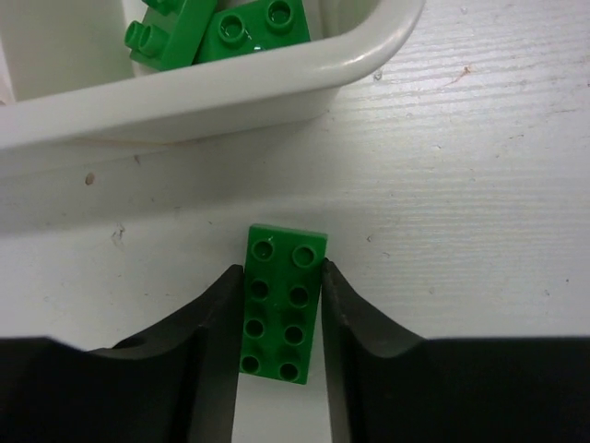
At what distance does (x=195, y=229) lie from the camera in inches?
6.16

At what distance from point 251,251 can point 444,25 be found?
0.365 feet

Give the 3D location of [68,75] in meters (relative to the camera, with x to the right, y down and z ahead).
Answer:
(-0.067, -0.044, 0.105)

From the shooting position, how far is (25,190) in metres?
0.163

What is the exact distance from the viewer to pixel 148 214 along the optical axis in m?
0.158

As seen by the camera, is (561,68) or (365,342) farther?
(561,68)

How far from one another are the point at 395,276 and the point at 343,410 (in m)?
0.075

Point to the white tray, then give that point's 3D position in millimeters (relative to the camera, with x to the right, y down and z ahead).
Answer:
(212, 88), at (-12, -20, 53)

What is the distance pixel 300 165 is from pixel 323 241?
32 millimetres

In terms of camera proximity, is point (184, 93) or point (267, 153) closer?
point (184, 93)

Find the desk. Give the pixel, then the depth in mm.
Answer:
(478, 185), 140 mm

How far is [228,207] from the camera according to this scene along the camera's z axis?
153 millimetres

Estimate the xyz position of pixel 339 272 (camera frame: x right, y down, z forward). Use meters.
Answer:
(0.015, 0.017, 0.130)

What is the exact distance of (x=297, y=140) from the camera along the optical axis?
146 millimetres

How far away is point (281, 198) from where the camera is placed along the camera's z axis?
0.492 ft

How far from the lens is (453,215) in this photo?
143 mm

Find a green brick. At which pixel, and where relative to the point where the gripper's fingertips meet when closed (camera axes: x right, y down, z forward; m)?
[281, 309], offset (-0.001, 0.015, -0.005)

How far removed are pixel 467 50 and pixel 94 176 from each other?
0.160 m

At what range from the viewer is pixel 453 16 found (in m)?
0.132
